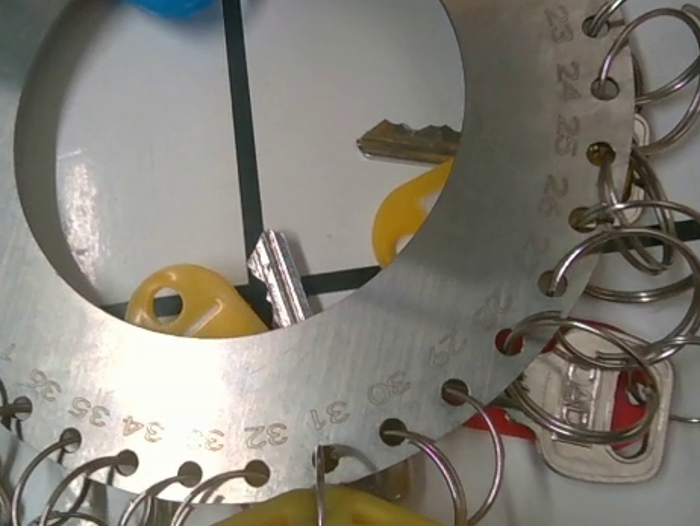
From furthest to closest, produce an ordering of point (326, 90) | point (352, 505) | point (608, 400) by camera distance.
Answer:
point (326, 90) > point (608, 400) > point (352, 505)

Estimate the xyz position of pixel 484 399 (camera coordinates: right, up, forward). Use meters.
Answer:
(0.021, -0.022, 0.097)

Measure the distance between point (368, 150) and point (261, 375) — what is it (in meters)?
0.048

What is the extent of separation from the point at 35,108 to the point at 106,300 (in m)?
0.045

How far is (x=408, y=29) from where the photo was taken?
125mm

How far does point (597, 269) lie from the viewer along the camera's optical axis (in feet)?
0.354

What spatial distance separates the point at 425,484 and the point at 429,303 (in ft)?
0.100

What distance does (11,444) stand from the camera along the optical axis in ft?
0.342

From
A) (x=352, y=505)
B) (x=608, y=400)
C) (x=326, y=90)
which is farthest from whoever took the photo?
(x=326, y=90)

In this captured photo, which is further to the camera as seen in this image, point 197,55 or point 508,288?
point 197,55

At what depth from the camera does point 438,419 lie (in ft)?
0.315

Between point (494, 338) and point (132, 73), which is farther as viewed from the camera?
point (132, 73)

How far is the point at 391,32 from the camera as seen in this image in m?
0.125

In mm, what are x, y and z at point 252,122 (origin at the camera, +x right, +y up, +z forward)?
(-20, 28, 121)

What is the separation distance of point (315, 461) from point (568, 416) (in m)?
0.043

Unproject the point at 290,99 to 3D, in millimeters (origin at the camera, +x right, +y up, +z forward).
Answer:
(-12, 33, 122)

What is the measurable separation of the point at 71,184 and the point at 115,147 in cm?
1.2

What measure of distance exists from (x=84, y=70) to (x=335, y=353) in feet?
0.273

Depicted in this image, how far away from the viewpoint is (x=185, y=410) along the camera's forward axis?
9.8 centimetres

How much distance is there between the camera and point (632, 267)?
108mm

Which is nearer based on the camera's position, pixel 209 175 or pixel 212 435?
pixel 212 435

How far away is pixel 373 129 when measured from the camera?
11.8cm

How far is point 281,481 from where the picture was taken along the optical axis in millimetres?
95
